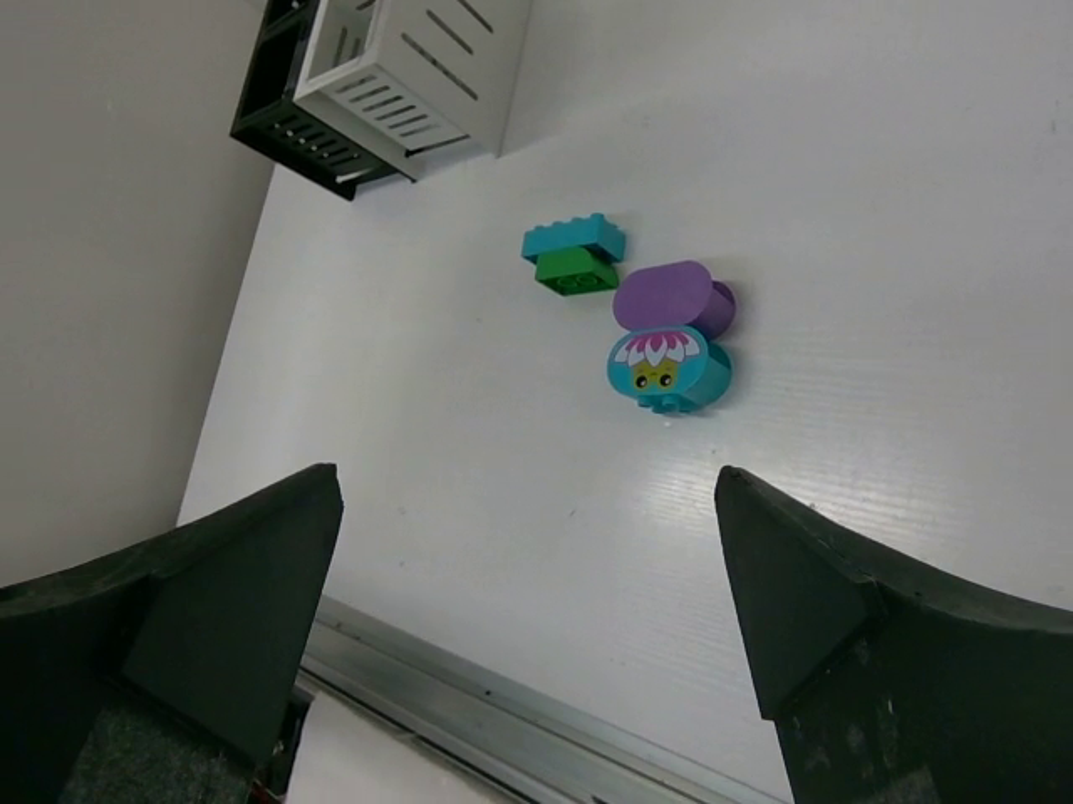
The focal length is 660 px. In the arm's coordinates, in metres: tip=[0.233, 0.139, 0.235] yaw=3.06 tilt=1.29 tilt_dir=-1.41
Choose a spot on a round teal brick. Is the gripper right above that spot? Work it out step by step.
Round teal brick: pixel (666, 374)
Where the gripper would land: (835, 557)
Error right in the image ≈ -0.066 m
Error up in the image ≈ 0.098 m
Image right, in the arm's axes = (cos(yaw), sin(yaw)) = (cos(3.06), sin(3.06)) = (-0.997, 0.082)
Image up, in the arm's axes = (-sin(yaw), cos(yaw)) = (-0.082, -0.997)
Move = error right × image right + error up × image up = -0.066 × (-0.997, 0.082) + 0.098 × (-0.082, -0.997) = (0.058, -0.103) m
New position = tip + move = (0.233, 0.139) + (0.058, -0.103) = (0.291, 0.036) m
Length of the move = √(0.058² + (-0.103)²) = 0.118 m
Lined up (within 0.02 m)? 0.118 ≥ 0.02, so no
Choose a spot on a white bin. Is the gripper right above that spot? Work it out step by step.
White bin: pixel (421, 76)
Where the gripper would land: (835, 557)
Error right in the image ≈ -0.216 m
Error up in the image ≈ 0.347 m
Image right, in the arm's axes = (cos(yaw), sin(yaw)) = (cos(3.06), sin(3.06)) = (-0.997, 0.082)
Image up, in the arm's axes = (-sin(yaw), cos(yaw)) = (-0.082, -0.997)
Move = error right × image right + error up × image up = -0.216 × (-0.997, 0.082) + 0.347 × (-0.082, -0.997) = (0.187, -0.364) m
New position = tip + move = (0.233, 0.139) + (0.187, -0.364) = (0.420, -0.225) m
Length of the move = √(0.187² + (-0.364)²) = 0.409 m
Lined up (within 0.02 m)? 0.409 ≥ 0.02, so no
